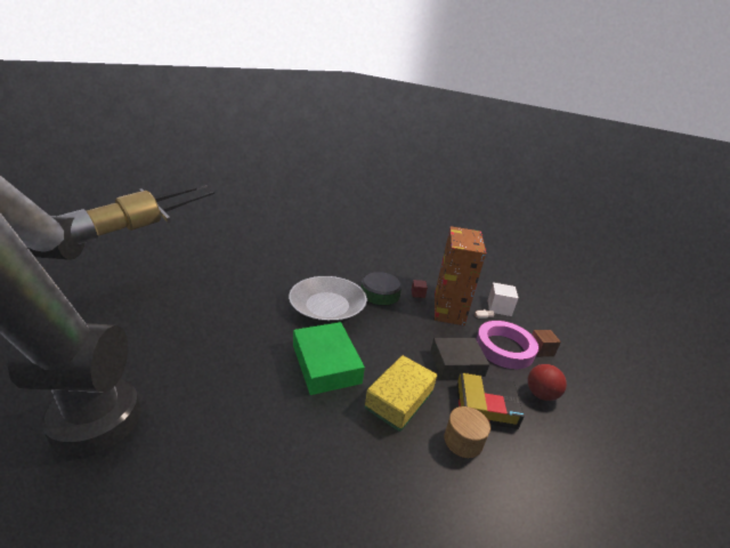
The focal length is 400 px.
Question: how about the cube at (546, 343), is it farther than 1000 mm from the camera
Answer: no

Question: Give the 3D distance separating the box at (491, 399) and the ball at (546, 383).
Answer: roughly 95 mm

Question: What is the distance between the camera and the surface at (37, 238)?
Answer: roughly 565 mm

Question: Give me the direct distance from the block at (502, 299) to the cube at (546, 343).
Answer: roughly 135 mm

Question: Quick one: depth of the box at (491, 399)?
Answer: roughly 591 mm

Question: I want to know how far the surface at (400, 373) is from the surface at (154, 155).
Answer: roughly 1395 mm

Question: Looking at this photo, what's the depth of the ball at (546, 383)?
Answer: roughly 608 mm

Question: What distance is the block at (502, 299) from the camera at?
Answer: roughly 819 mm

